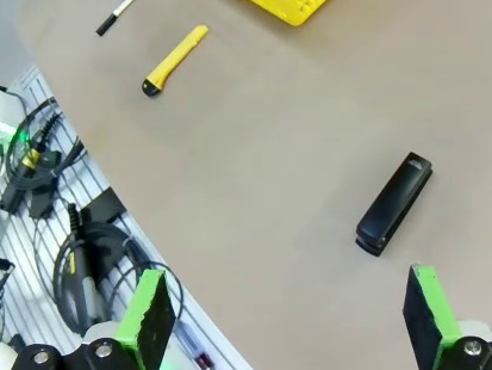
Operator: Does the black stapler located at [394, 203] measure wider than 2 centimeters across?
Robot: Yep.
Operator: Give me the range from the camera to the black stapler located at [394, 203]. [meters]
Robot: Around 0.438 meters.
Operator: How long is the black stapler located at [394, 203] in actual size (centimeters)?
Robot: It measures roughly 11.5 centimeters.
